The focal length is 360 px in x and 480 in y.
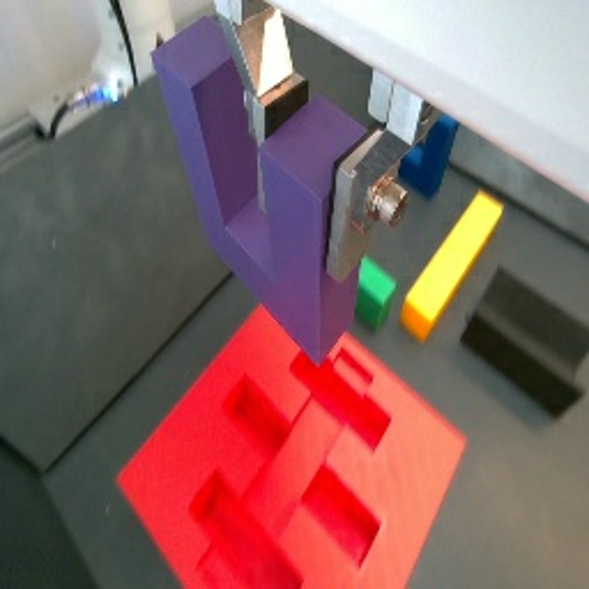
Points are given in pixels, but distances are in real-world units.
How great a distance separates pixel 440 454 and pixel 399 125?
0.951ft

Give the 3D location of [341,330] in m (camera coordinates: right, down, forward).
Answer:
(0.030, 0.014, 0.200)

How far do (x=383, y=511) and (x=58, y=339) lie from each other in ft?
1.138

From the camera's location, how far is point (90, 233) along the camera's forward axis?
1.286ft

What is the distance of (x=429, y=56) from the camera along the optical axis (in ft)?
0.228

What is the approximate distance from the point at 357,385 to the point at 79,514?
0.297 m

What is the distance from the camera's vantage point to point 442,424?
1.129ft

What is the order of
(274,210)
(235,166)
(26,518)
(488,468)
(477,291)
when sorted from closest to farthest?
(274,210) → (235,166) → (26,518) → (488,468) → (477,291)

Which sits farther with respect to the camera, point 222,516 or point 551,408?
point 551,408

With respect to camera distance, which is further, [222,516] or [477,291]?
[477,291]

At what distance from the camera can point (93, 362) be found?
1.300 feet

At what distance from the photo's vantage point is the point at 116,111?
40.2 cm

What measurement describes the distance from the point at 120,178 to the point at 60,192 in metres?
0.062

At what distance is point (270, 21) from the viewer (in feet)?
0.410

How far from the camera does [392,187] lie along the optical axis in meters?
0.114

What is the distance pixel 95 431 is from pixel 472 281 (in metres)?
0.494

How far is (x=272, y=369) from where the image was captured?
1.221 feet

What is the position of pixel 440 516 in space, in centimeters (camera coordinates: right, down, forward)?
(15.2, 16.4, 35.6)

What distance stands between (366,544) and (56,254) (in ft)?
1.244

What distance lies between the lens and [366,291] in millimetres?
432

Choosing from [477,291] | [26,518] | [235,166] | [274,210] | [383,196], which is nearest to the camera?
[383,196]

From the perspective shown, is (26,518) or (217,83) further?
(26,518)

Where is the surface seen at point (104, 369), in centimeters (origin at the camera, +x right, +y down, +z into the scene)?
(-20.6, 6.1, 40.3)
